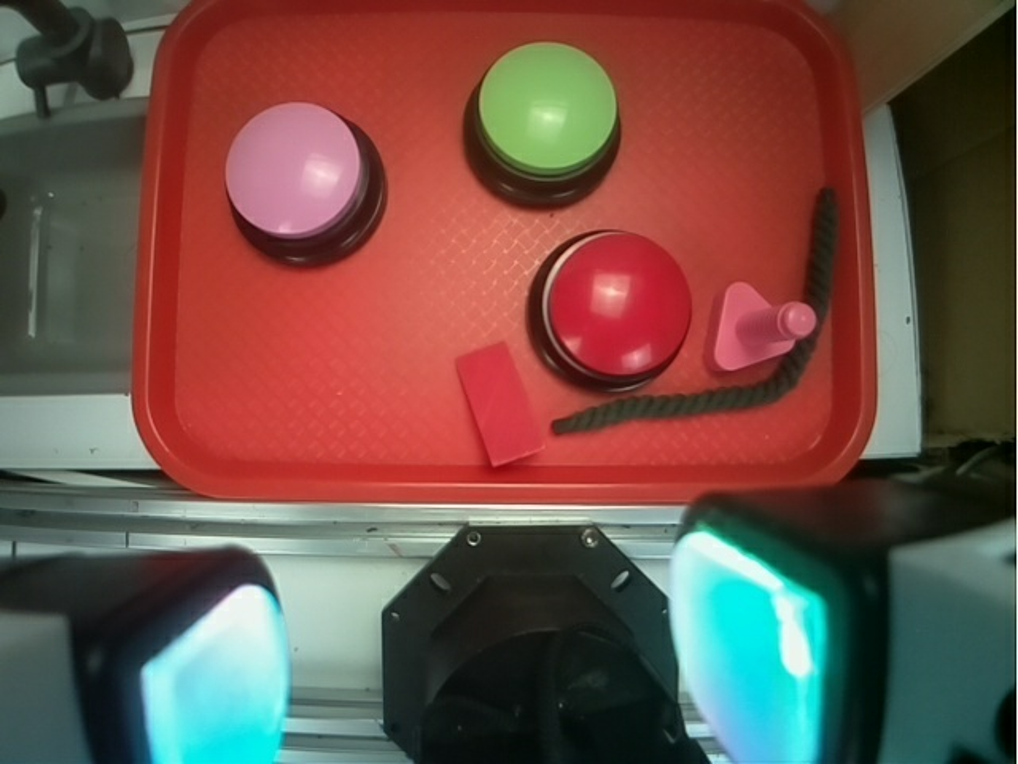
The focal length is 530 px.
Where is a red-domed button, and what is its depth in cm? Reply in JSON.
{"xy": [617, 303], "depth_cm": 25.8}
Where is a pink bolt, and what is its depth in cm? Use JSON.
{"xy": [761, 327], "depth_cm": 26.9}
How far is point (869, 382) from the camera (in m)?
0.28
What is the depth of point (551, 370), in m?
0.29
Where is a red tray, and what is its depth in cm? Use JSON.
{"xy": [320, 430], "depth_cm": 28.5}
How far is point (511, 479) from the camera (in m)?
0.28
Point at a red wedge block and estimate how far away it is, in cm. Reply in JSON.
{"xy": [498, 403], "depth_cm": 28.3}
